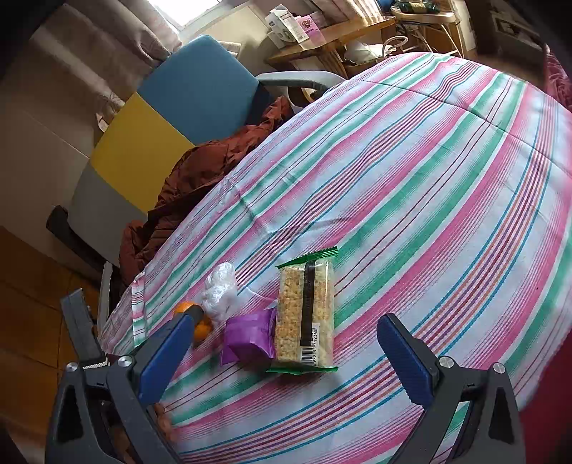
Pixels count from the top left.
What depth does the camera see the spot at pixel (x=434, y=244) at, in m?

0.157 meters

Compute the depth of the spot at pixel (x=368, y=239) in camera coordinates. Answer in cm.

19.5 centimeters

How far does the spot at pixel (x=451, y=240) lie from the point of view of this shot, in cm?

14.9 centimeters

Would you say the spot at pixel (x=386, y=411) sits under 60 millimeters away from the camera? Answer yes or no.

no

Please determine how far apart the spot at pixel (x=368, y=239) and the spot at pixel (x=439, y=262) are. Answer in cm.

7.1 centimeters

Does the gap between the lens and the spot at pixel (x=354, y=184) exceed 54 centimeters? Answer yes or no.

no

